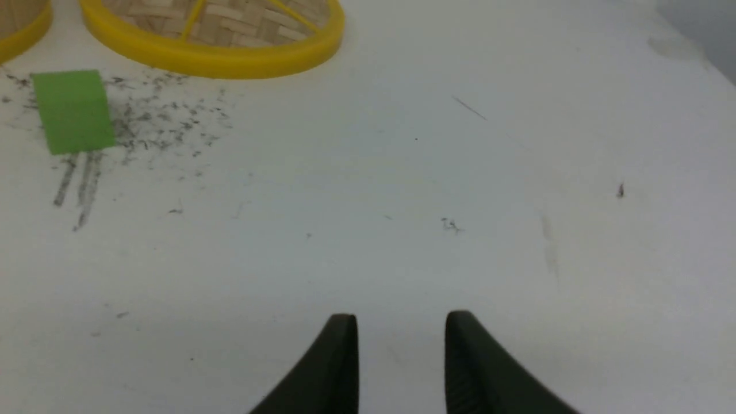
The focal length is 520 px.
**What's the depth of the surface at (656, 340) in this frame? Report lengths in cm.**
about 29.0 cm

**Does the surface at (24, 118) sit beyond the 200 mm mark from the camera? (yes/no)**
yes

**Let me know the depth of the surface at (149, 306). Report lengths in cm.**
about 24.5 cm

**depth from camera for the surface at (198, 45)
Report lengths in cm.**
about 39.1 cm

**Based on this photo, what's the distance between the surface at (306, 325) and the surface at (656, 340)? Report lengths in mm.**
about 192 mm

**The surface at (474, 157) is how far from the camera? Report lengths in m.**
about 0.386 m

